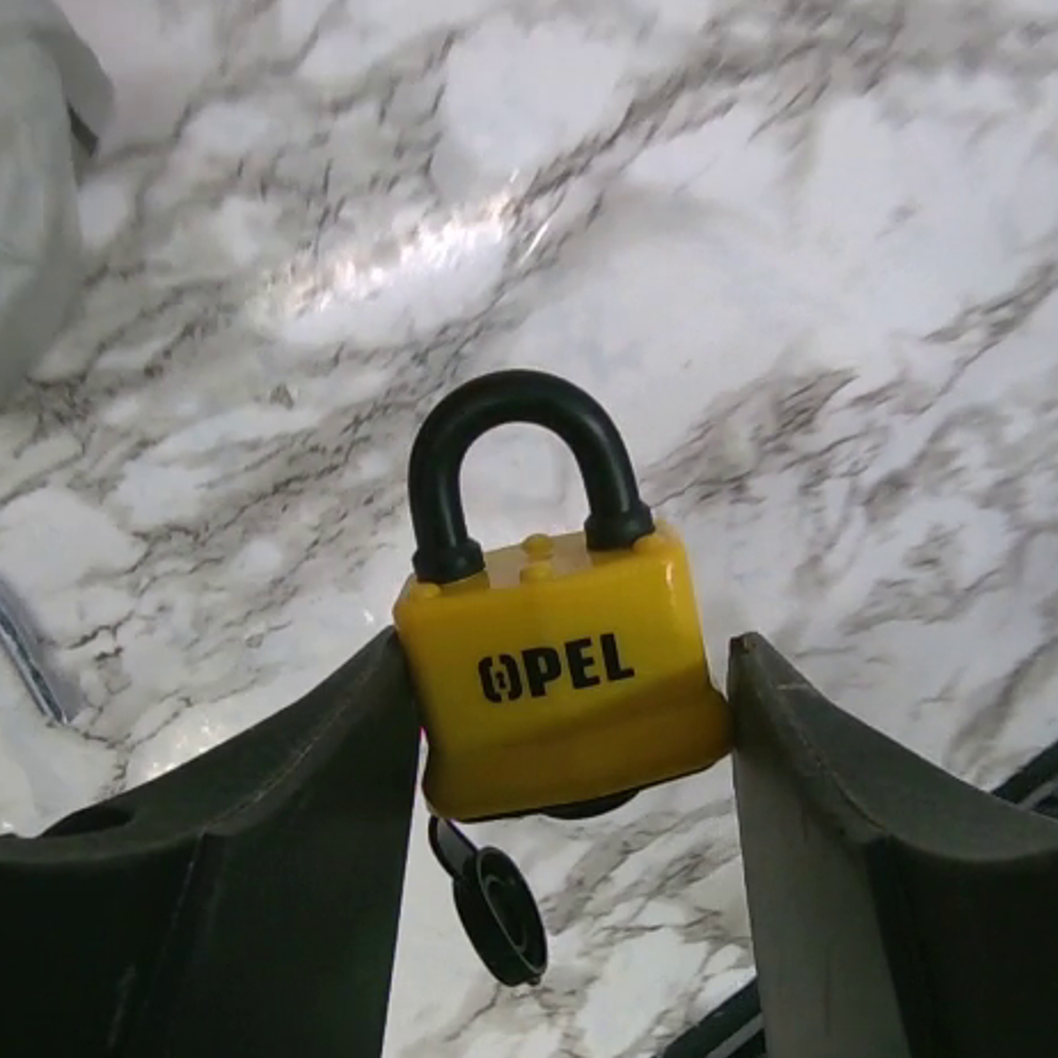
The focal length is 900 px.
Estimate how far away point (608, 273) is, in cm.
29.4
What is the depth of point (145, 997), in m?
0.06
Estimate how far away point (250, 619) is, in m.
0.26
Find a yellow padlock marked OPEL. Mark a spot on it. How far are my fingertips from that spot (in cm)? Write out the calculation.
Where the fingertips would meet: pixel (579, 648), depth ≈ 14.9 cm
Yellow padlock marked OPEL: pixel (557, 662), depth ≈ 12.8 cm
Forward = object depth − fingertip depth = 12.8 − 14.9 = -2.1 cm
Right of the fingertips ≈ -0.2 cm
Down from the fingertips ≈ -0.1 cm
Total distance = √(forward² + right² + down²) = √((-2.1)² + (-0.2)² + (-0.1)²) = 2.1 cm
